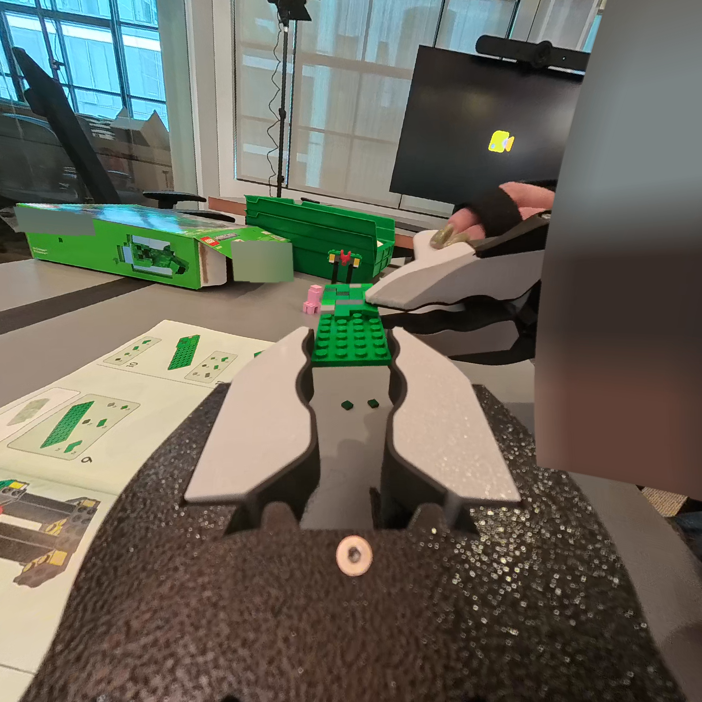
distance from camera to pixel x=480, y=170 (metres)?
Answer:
Along the camera's viewing axis, pixel x=480, y=170 is 2.428 m out.
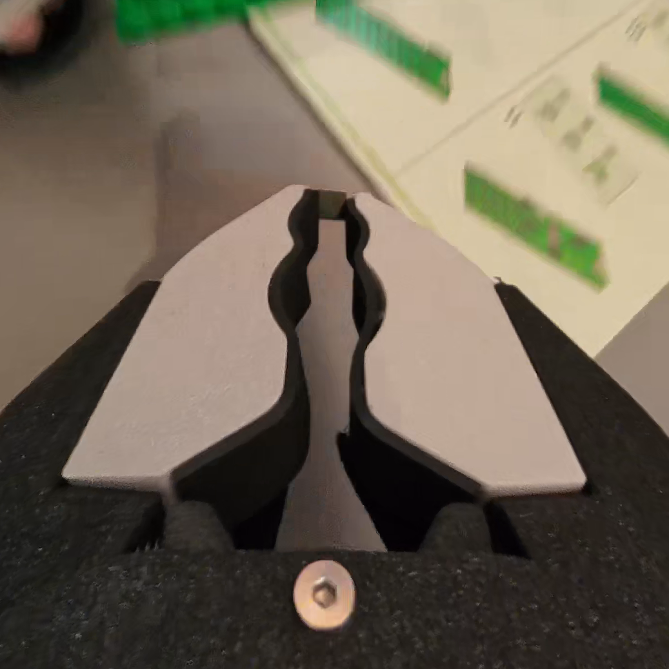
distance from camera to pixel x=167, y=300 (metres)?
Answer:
Along the camera's viewing axis, pixel x=167, y=300 is 0.090 m out.
